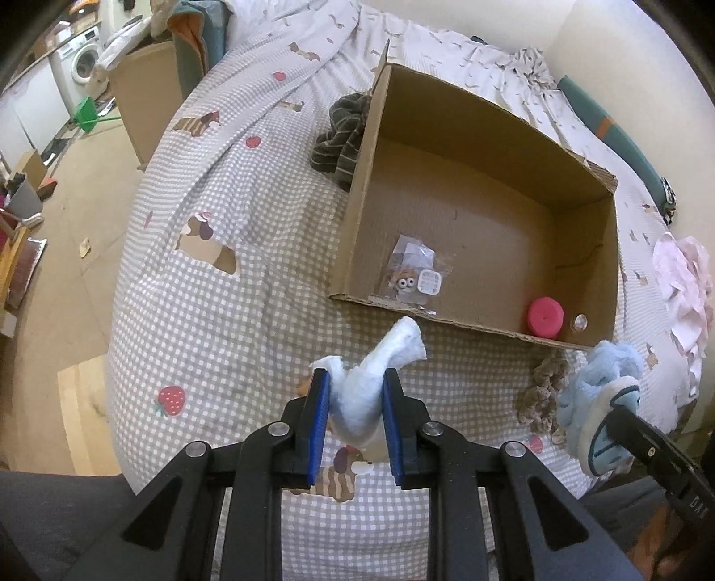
Camera-to-surface at x=386, y=221 range?
A) 25.2 centimeters
B) 6.5 centimeters
C) 12.8 centimeters
A
What's the distance to the surface at x=565, y=236 from the camera position?
A) 27.4 centimeters
B) 14.3 centimeters
C) 52.5 centimeters
A
Need depth of the surface at x=180, y=303 from the camera.
A) 14.1 centimeters
B) 10.1 centimeters
C) 19.8 centimeters
D) 7.2 centimeters
C
How far into the scene is the surface at x=308, y=501, counting from the camera?
A) 15.5 centimeters
B) 10.4 centimeters
A
